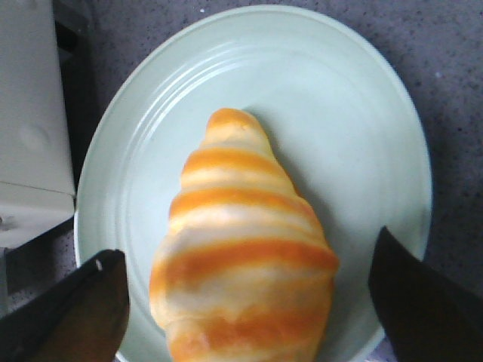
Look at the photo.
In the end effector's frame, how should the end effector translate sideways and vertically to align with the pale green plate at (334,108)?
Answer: The gripper should go 44 millimeters to the right and 35 millimeters up.
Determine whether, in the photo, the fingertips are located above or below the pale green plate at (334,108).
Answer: The fingertips appear below the pale green plate at (334,108) in the photo.
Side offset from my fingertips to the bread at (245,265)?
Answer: 1 millimeter to the left.
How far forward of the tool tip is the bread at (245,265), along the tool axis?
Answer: 10 millimeters.
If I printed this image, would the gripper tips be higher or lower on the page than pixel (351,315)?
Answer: In the image, the gripper tips appear higher than pixel (351,315).
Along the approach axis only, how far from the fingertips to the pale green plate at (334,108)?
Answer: 87 millimeters.
